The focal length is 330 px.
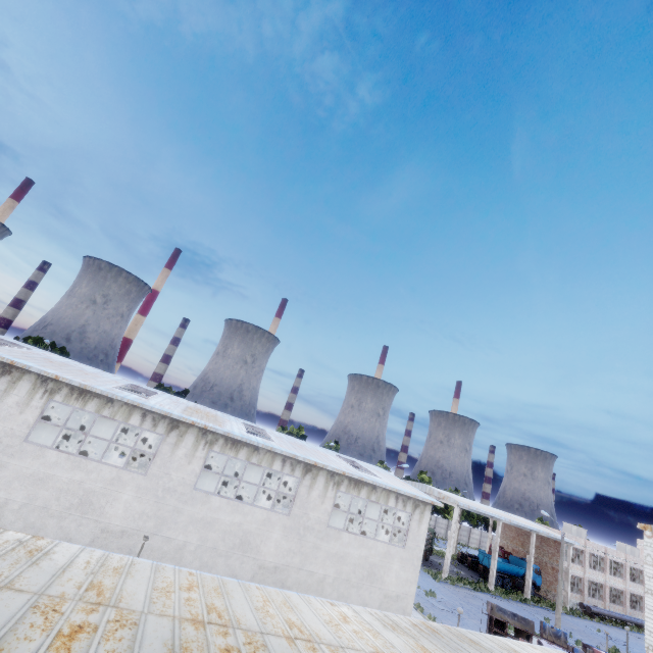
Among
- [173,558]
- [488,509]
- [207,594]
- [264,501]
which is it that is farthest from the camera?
[488,509]

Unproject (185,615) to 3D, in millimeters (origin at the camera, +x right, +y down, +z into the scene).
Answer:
(-2646, 5416, 6113)

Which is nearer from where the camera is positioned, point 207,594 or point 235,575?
point 207,594

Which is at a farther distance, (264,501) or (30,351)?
(264,501)

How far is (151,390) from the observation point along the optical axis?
23.2 m

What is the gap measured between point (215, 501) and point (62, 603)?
43.2 feet

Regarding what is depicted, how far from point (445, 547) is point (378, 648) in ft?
209

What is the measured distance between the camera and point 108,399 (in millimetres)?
16688

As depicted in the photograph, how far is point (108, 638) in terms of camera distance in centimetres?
477

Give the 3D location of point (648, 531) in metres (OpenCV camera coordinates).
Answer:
(24.19, 15.37, 24.53)

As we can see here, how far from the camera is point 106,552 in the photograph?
8.00m

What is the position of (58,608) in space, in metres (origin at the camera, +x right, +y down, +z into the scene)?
(-4.20, 4.42, 5.12)

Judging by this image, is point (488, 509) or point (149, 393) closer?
point (149, 393)

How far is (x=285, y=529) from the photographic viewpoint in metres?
18.3

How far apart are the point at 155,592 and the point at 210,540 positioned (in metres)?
12.0

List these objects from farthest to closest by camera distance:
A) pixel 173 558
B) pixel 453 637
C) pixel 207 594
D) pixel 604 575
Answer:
pixel 604 575
pixel 173 558
pixel 453 637
pixel 207 594

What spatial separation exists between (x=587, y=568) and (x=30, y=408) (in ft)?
220

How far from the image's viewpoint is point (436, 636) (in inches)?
368

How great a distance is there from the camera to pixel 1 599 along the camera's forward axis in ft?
16.1

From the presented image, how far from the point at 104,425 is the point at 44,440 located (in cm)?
439

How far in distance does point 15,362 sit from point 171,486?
9.44m

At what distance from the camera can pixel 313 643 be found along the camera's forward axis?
660 cm

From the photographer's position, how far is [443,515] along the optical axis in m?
73.2
